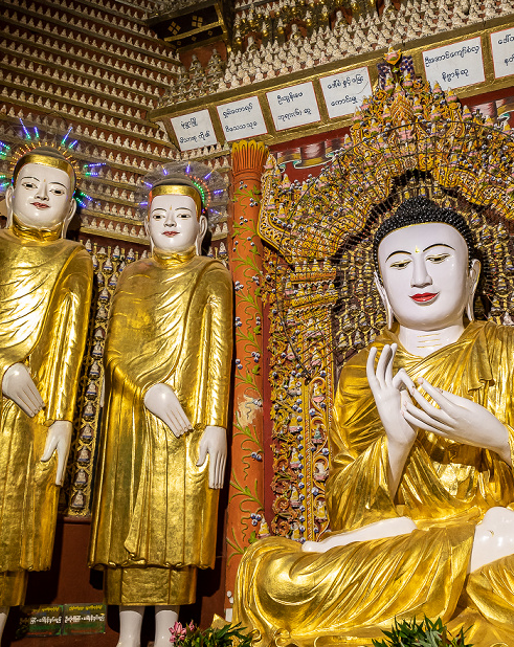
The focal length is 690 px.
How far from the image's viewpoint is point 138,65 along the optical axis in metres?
6.23

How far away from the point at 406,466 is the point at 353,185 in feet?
6.10

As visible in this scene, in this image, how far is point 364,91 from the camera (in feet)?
17.6

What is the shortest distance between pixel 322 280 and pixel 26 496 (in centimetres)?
229

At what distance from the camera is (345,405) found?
414 cm

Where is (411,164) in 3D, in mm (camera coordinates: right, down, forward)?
(1002, -1026, 4471)

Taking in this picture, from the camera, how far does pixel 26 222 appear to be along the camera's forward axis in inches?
191

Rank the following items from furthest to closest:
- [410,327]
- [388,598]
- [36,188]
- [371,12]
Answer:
[371,12] → [36,188] → [410,327] → [388,598]

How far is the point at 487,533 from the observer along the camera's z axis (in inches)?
125

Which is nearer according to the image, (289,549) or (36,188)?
(289,549)

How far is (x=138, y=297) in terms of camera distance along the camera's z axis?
188 inches

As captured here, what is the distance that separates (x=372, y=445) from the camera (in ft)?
12.0

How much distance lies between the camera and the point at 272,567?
3.22 metres

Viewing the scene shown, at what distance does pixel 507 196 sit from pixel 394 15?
2.15 m

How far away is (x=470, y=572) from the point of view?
310cm

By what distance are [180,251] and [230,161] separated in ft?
3.69

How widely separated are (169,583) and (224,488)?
824 mm

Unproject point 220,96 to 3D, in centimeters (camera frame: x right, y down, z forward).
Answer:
(-30, -184, 560)

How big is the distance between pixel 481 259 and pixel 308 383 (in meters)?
1.39

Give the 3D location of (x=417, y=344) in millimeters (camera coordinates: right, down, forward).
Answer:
(955, 128, 4118)

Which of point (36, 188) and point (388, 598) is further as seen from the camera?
point (36, 188)

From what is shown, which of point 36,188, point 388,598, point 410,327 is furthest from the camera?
point 36,188
